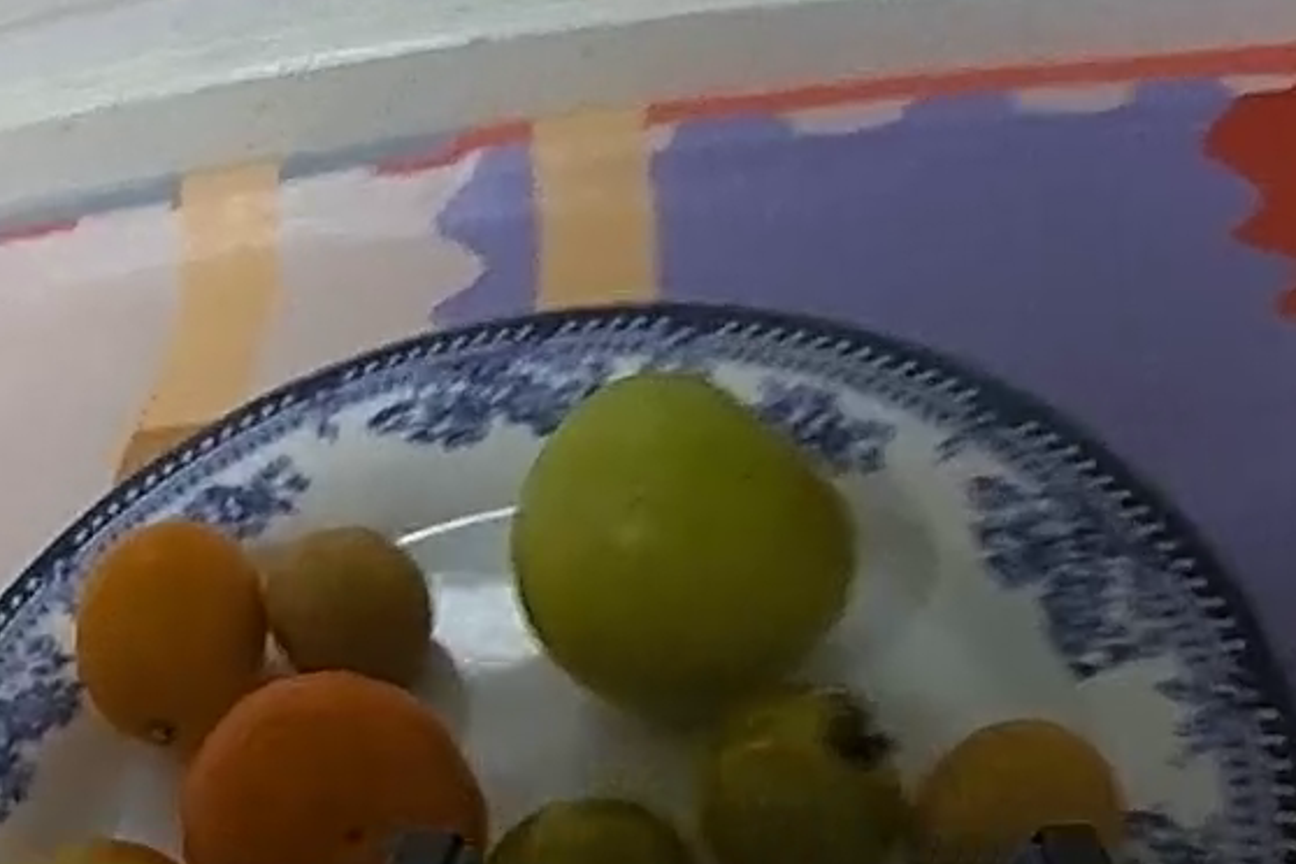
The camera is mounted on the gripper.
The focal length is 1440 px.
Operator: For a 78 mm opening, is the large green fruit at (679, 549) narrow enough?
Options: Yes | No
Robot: Yes
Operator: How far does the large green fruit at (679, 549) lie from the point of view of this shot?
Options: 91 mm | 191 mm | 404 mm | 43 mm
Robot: 191 mm
